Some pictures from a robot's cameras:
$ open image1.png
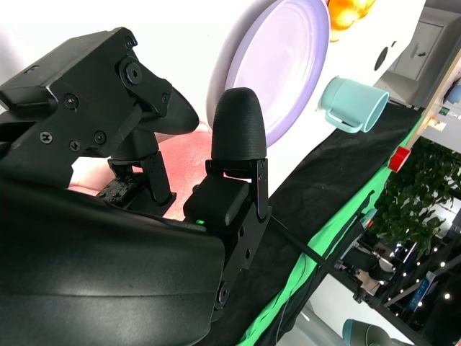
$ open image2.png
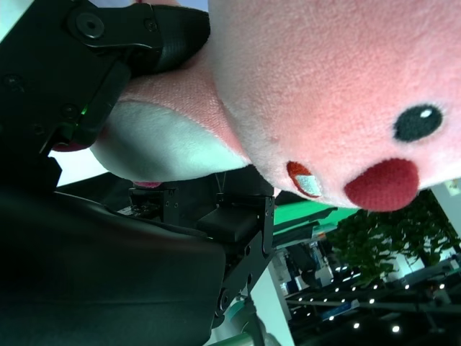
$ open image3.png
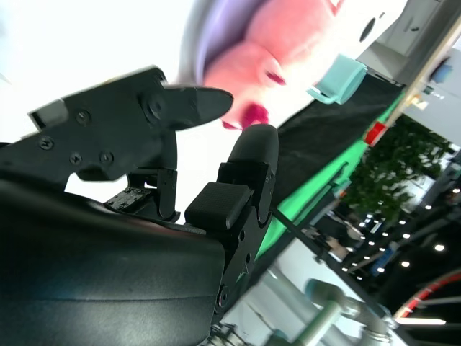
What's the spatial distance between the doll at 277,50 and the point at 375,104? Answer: I get 70.5 cm.
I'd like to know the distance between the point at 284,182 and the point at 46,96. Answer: Approximately 71.0 cm.
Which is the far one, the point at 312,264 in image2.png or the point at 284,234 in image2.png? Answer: That's the point at 312,264 in image2.png.
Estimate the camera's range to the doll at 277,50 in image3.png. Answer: 30.4 cm.
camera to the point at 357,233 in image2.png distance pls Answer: 318.7 cm from the camera.
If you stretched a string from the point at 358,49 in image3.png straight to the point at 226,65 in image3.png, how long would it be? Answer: Somewhere around 49.5 cm.
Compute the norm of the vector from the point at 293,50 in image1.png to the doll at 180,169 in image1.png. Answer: About 21.5 cm apart.
